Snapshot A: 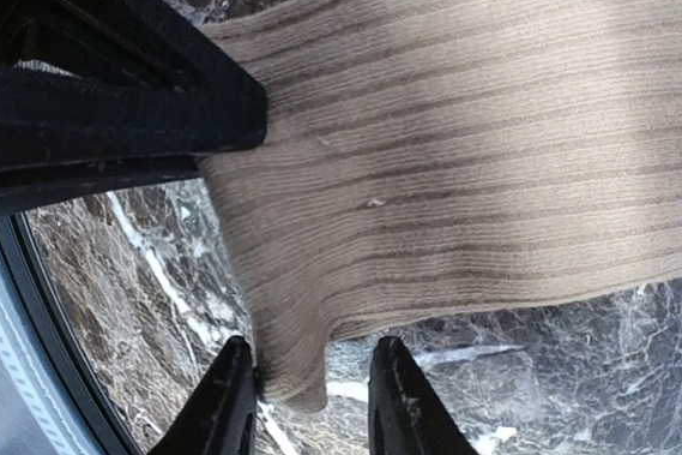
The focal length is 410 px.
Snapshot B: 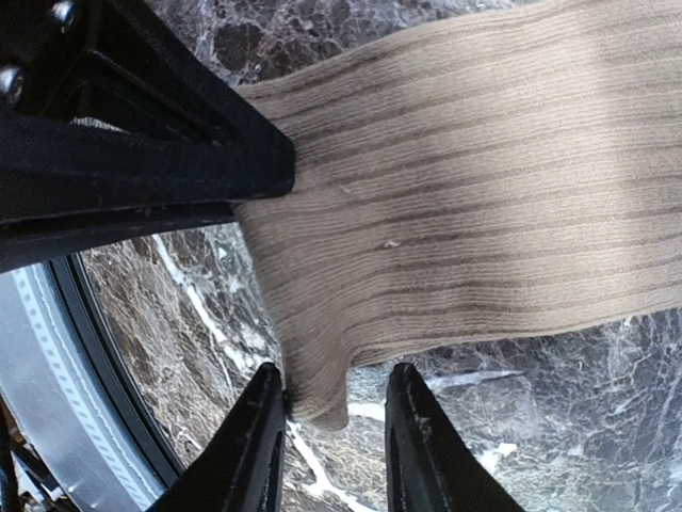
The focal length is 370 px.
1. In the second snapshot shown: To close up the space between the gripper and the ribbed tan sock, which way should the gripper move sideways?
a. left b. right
b. right
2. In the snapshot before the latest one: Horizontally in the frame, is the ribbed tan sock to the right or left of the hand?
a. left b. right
b. right
